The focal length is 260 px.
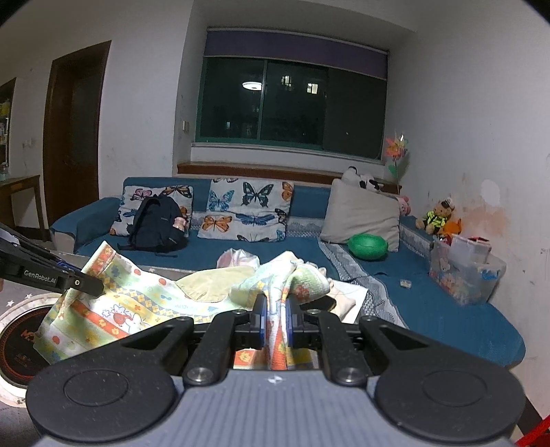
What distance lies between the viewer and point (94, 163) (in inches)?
74.82

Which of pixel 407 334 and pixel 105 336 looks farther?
pixel 105 336

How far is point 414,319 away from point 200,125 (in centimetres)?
263.0

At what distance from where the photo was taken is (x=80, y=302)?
20.6cm

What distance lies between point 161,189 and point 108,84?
120.3 centimetres

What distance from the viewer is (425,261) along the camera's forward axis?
147.4cm

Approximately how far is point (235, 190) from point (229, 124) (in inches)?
44.67

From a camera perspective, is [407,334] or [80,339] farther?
[80,339]

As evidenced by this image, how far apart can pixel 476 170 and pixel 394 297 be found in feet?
3.354

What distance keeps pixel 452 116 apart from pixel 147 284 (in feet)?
6.827

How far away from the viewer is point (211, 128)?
2530 millimetres

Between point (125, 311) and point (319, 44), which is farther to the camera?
point (319, 44)

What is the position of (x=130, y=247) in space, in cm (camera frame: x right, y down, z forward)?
(-89.5, 6.1, 140.2)

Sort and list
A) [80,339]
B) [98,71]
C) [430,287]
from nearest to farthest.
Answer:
[80,339] → [430,287] → [98,71]

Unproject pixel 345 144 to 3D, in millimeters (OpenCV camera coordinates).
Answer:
(781, -1027, 2615)

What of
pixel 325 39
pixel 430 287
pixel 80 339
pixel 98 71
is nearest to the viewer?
pixel 80 339

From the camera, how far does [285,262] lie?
16.0cm

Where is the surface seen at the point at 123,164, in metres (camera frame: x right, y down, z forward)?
(-1.339, -0.644, 1.909)

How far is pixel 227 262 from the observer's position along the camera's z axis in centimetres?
54.1

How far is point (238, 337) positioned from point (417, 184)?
7.531 feet

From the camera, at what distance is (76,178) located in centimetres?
211.4

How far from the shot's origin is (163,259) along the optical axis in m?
1.355

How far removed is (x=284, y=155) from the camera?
2486 mm
